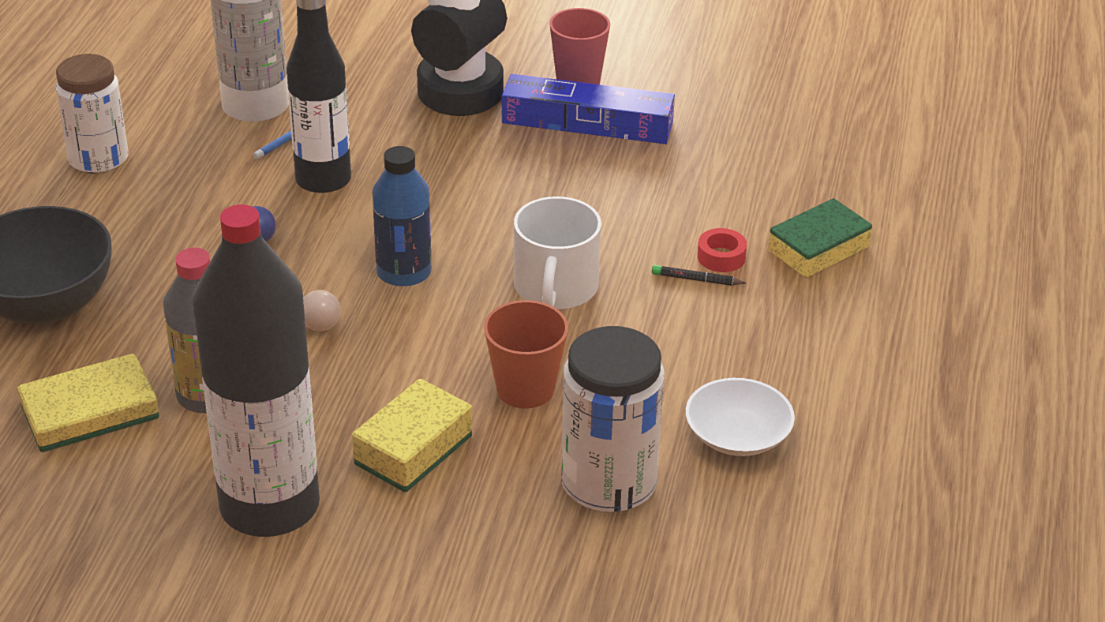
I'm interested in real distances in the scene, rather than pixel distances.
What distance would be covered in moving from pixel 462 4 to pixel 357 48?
0.712ft

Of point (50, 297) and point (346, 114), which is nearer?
point (50, 297)

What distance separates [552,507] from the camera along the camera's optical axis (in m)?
1.73

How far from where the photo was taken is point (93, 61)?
2061 millimetres

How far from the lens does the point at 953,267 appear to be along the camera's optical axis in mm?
2002

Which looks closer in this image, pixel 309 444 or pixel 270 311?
pixel 270 311

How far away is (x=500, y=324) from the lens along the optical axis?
1.83m

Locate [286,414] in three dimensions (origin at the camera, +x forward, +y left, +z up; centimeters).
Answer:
(161.6, 21.9, -8.5)

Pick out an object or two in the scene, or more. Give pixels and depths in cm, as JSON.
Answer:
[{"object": "mug", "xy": [553, 265], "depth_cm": 188.7}, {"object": "bottle", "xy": [402, 220], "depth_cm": 191.2}]

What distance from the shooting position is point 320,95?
200.9 centimetres

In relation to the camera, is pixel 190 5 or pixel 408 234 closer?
pixel 408 234

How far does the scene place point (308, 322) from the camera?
188.8cm

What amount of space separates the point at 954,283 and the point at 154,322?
79.7cm

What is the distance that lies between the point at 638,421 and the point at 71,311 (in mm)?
588

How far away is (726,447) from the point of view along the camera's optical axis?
174.9 centimetres

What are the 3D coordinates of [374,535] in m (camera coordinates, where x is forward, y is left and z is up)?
(1.696, 0.154, -0.194)

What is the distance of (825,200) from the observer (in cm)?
208.8

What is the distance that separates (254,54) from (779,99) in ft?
1.95
